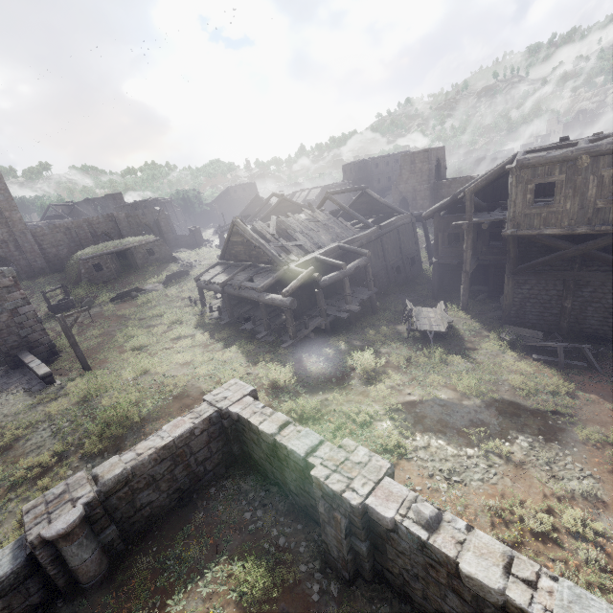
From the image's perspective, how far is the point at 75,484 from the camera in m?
7.57

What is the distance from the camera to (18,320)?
1733cm

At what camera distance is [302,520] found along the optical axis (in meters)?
8.20

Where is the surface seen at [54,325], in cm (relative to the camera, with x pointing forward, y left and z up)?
(2411, 1985, -147)

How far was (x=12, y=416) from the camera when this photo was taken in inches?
491

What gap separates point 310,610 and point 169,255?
35904mm

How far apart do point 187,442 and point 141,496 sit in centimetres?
162

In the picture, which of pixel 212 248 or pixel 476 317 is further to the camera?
pixel 212 248

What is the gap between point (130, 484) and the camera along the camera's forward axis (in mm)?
7906

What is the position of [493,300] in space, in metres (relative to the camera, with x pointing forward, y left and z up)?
(20.95, -12.80, 0.43)

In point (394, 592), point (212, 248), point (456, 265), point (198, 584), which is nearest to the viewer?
point (394, 592)

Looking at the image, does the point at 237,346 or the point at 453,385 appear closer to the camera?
the point at 453,385

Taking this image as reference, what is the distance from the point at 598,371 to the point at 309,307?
14.2 meters

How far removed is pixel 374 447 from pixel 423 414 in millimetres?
2614

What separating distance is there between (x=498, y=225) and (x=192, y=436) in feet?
64.3

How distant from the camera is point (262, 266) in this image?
67.3 feet

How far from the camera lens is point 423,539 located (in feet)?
17.2

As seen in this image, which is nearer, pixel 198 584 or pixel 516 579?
pixel 516 579

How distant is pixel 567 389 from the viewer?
11680mm

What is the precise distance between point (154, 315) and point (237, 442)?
18060 millimetres

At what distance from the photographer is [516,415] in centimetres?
1108

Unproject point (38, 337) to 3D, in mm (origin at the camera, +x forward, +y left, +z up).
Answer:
(18078, 15790, -1836)

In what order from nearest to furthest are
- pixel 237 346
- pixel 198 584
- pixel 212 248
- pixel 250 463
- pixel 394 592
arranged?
pixel 394 592, pixel 198 584, pixel 250 463, pixel 237 346, pixel 212 248
